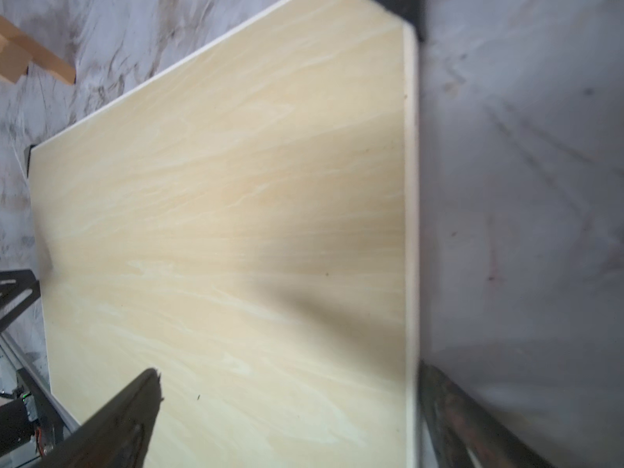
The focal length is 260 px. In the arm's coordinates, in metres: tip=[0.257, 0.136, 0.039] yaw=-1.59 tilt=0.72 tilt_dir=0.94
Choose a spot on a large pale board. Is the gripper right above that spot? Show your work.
Large pale board: at (218, 200)
Going straight down, the gripper lands at: (324, 352)
Gap right in the picture: about -0.063 m
Gap up in the picture: about 0.063 m
Picture right, in the arm's axes = (cos(yaw), sin(yaw)) = (cos(-1.59), sin(-1.59)) = (-0.019, -1.000)
Picture up, in the arm's axes = (-sin(yaw), cos(yaw)) = (1.000, -0.019)
Move = gap right * picture right + gap up * picture up = -0.063 * (-0.019, -1.000) + 0.063 * (1.000, -0.019) = (0.064, 0.062) m
Target = tip + move = (0.257, 0.136) + (0.064, 0.062) = (0.321, 0.198) m
Distance to move = sqrt(0.064^2 + 0.062^2) = 0.089 m
Lined up (within 0.02 m)? 0.089 >= 0.02, so no
